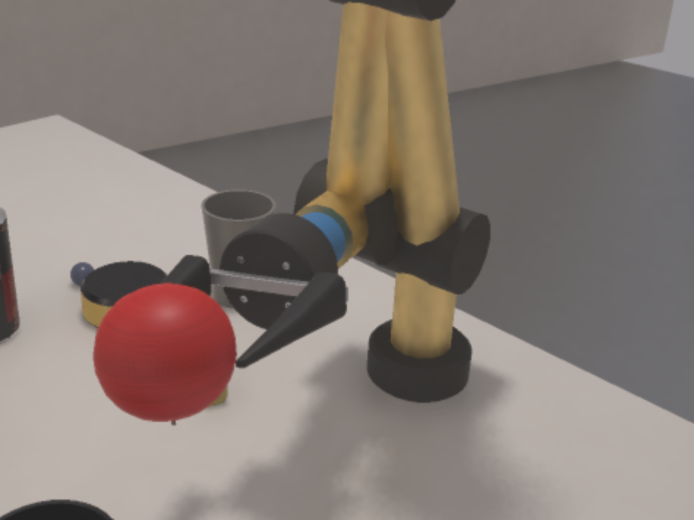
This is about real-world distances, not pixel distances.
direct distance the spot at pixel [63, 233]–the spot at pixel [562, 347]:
166.0 cm
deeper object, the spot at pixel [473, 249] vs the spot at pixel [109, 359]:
the spot at pixel [473, 249]
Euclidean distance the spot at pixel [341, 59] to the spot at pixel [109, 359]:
26.6 cm
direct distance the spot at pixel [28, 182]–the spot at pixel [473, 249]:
66.1 cm
